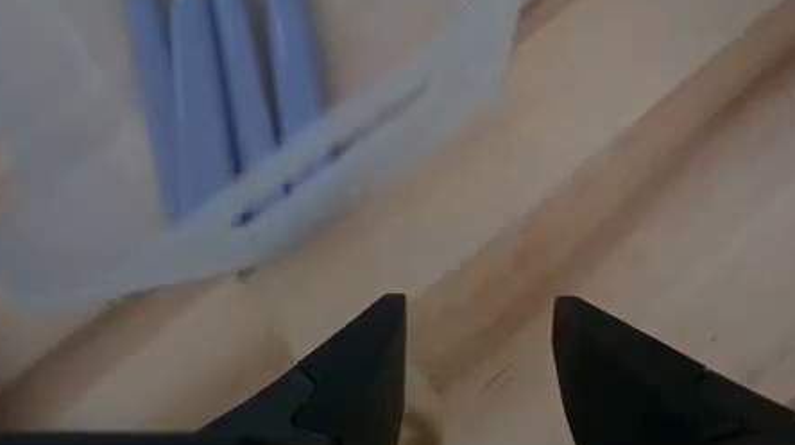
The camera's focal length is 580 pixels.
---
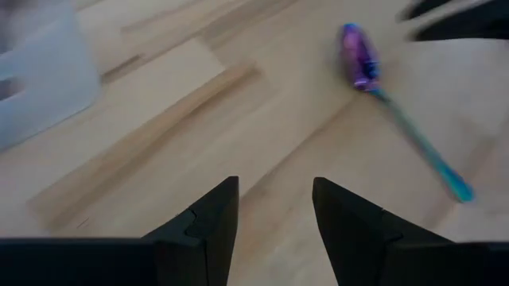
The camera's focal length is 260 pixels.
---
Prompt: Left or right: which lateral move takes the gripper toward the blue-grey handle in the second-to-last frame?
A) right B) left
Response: B)

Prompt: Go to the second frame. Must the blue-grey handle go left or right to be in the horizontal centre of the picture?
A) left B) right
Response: A)

